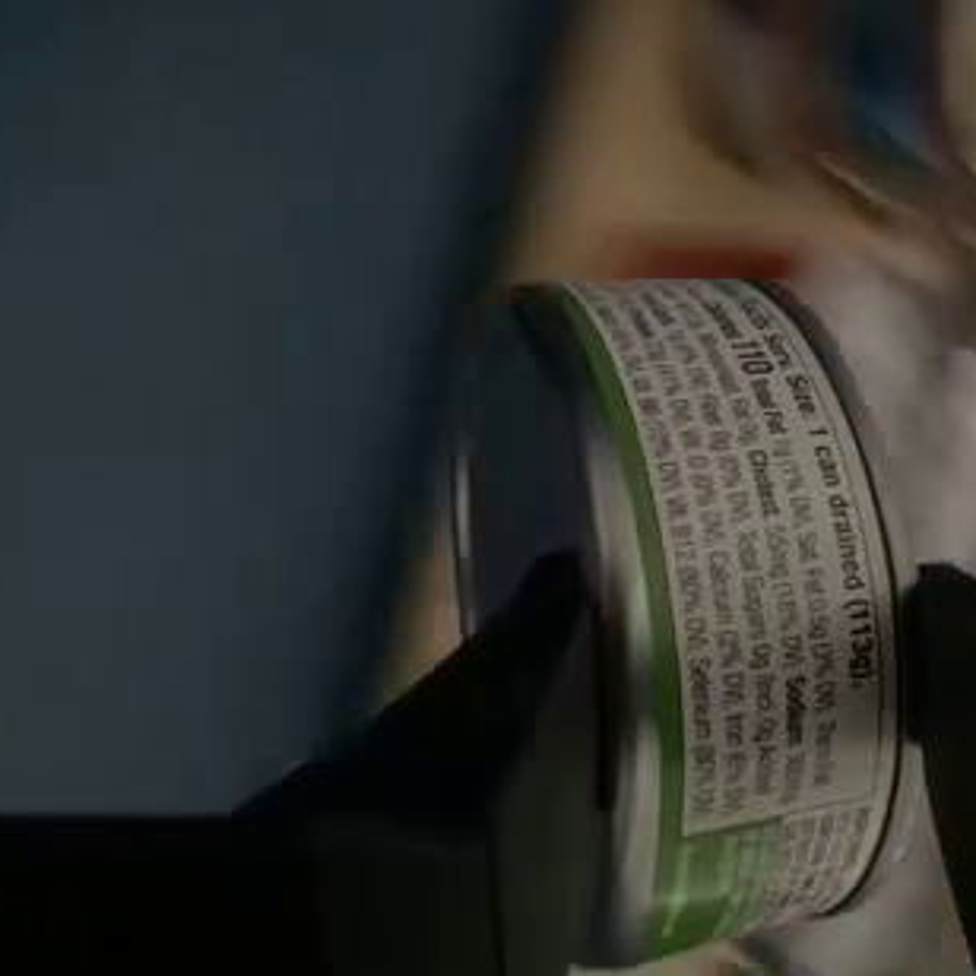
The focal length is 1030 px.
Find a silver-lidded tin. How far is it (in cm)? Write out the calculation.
Pixel: (670, 448)
Endpoints: (606, 286), (771, 924)
Apparent size = sqrt((771 - 606)^2 + (924 - 286)^2) = 659 px
Real size: about 6.7 cm
Depth = focal length * real size / apparent size = 1030 * 6.7 / 659 = 10.5 cm
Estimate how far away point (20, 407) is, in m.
0.210
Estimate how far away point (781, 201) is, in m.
0.320
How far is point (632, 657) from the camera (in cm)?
9.1
